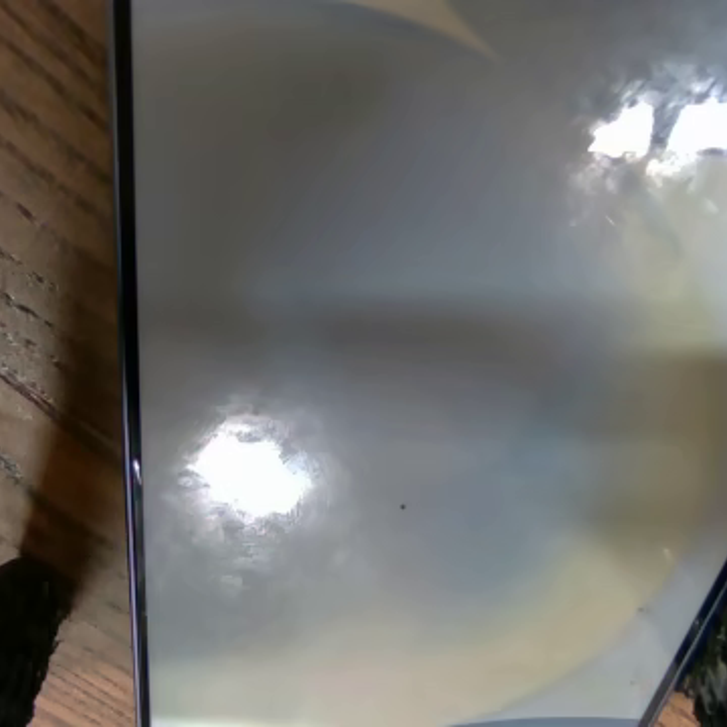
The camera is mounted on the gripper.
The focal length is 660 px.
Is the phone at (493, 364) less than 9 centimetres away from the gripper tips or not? yes
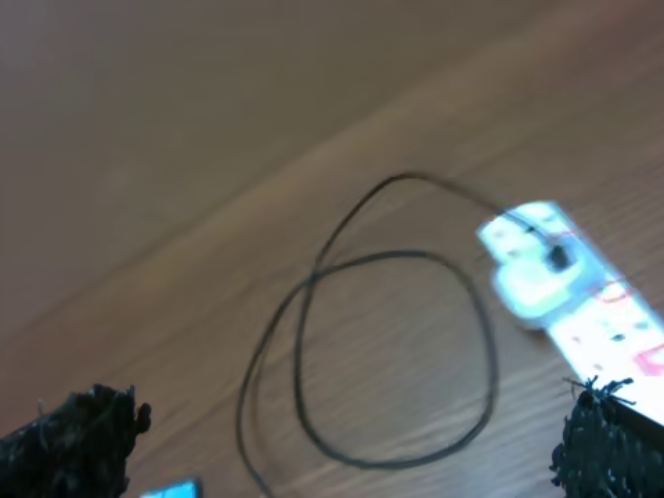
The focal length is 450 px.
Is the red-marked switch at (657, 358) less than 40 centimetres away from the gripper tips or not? yes
